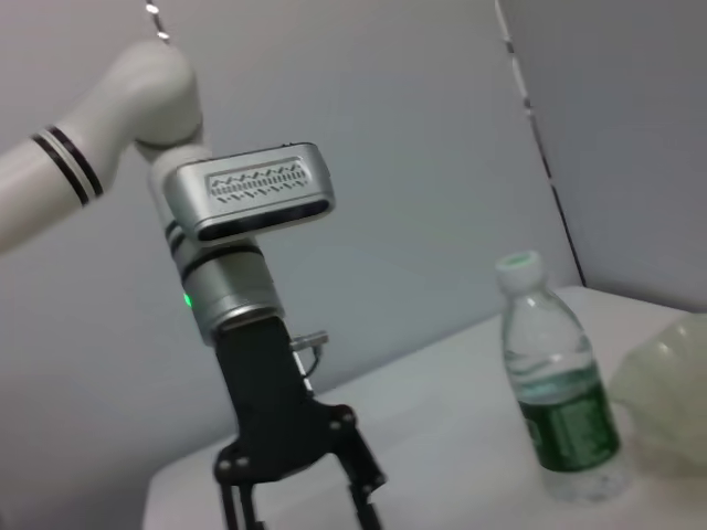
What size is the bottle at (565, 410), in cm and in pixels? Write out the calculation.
Actual size: about 17.6 cm
Endpoints: (514, 255), (596, 502)
Apparent size = sqrt((596 - 514)^2 + (502 - 255)^2) = 260 px
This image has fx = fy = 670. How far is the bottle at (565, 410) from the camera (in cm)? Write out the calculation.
Depth = focal length * actual size / apparent size = 670 * 17.6 / 260 = 45.4 cm
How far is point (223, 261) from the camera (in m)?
0.415
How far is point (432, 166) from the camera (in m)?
0.860
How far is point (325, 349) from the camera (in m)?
0.866
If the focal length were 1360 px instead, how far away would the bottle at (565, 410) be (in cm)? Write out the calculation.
Depth = focal length * actual size / apparent size = 1360 * 17.6 / 260 = 92.1 cm
